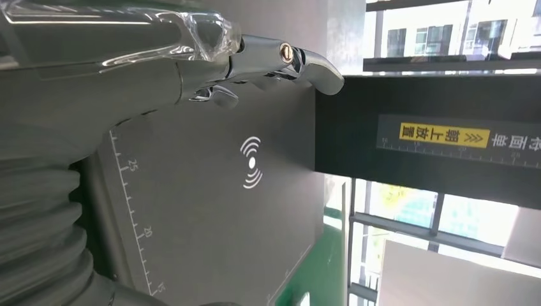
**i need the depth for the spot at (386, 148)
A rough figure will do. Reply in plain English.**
About 38 centimetres.

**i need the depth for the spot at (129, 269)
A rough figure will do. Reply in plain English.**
Roughly 18 centimetres from the viewpoint.

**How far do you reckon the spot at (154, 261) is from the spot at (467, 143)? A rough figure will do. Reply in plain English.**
It comes to 35 centimetres.

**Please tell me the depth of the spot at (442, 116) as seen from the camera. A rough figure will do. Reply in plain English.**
About 33 centimetres from the camera.

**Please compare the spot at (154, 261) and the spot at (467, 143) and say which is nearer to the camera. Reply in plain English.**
The nearer one is the spot at (154, 261).

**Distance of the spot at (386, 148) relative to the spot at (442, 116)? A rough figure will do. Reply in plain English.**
It comes to 8 centimetres.

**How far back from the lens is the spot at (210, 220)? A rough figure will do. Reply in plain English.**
Depth: 25 centimetres.

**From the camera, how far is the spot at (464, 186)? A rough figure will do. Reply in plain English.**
Close to 34 centimetres.

